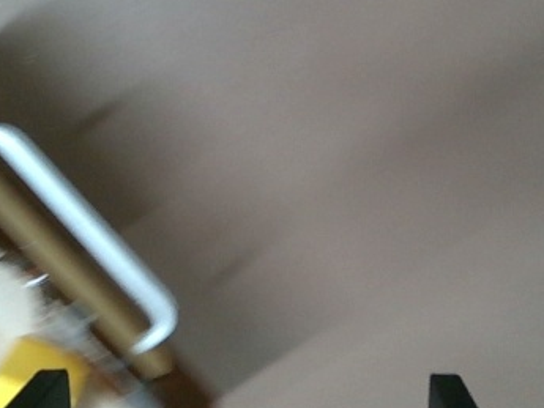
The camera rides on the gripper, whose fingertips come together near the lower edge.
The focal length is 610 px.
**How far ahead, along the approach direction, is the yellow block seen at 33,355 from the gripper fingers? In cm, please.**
Approx. 22.8cm.

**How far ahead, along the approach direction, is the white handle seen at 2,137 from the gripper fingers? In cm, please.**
Approx. 19.4cm.

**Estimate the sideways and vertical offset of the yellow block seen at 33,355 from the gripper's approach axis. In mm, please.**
159mm to the left; 91mm down.

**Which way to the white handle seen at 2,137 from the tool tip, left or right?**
Left.

